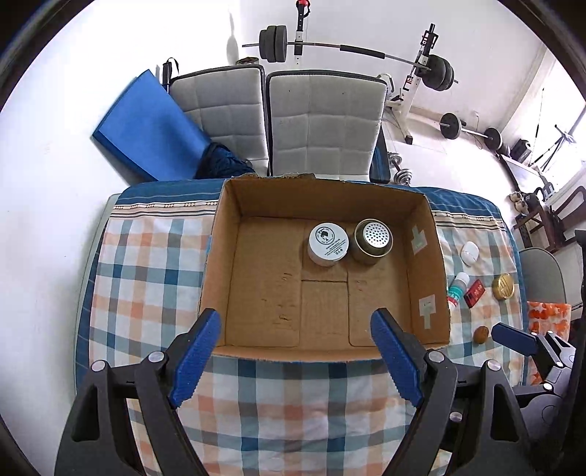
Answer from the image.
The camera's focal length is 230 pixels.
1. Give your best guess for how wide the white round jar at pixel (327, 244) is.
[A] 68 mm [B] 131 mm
[A]
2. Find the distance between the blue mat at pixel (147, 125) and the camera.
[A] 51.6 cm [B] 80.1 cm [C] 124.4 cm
[A]
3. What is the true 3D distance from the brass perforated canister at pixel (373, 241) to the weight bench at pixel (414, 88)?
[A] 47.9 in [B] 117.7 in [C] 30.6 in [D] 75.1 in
[D]
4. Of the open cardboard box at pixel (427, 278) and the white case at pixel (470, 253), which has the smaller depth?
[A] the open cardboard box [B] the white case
[A]
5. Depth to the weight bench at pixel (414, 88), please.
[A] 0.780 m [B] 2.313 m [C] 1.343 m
[C]
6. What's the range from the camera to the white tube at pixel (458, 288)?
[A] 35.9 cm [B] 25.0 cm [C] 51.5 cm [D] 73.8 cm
[A]
